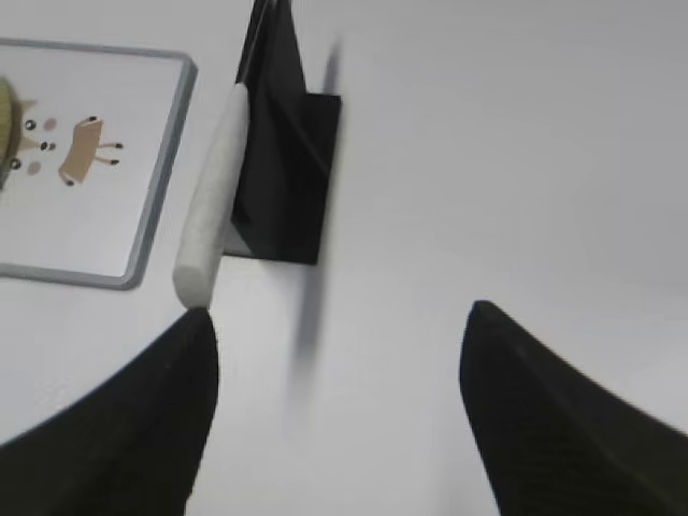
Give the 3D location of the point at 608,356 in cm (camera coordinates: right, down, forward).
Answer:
(18.1, 8.1, 36.6)

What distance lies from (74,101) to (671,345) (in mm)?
501

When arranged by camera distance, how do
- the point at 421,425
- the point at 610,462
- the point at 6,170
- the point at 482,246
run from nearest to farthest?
the point at 610,462
the point at 421,425
the point at 482,246
the point at 6,170

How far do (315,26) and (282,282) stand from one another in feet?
0.788

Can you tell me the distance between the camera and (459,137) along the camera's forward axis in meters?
0.431

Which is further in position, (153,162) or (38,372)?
(153,162)

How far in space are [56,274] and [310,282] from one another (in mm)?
191

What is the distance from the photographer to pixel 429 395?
363 millimetres

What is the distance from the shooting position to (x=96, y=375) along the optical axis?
0.380 meters

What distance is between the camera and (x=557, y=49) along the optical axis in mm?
458

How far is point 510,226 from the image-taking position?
1.317 ft

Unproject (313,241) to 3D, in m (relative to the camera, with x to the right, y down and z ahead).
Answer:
(-0.025, 0.002, 0.402)

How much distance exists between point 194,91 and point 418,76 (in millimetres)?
195

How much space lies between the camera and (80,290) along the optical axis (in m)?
0.401

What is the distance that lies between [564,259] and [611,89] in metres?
0.159

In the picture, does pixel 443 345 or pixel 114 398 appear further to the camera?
pixel 443 345

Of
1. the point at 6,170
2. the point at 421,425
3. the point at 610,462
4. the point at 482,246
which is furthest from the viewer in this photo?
the point at 6,170

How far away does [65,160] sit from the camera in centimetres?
43.4

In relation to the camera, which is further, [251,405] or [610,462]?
[251,405]

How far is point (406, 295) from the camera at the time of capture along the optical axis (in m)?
0.387

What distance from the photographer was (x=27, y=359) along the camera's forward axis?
38.6cm

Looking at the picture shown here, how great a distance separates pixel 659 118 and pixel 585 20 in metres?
0.111

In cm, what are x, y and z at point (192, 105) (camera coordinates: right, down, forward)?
(-13.2, -11.4, 45.5)
